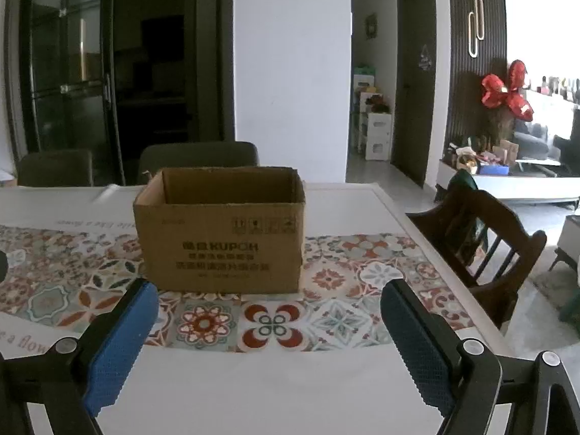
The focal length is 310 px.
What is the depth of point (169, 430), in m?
0.234
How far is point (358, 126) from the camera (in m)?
3.793
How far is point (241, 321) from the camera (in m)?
0.395
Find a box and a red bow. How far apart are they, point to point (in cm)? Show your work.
Box: at (213, 228), depth ≈ 39.9 cm
Red bow: at (497, 93), depth ≈ 205.1 cm
Difference across the image ≈ 220.1 cm
Depth difference = 205.1 - 39.9 = 165.2 cm
Total distance = √(difference across the image² + depth difference²) = √(220.1² + 165.2²) = 275.2 cm
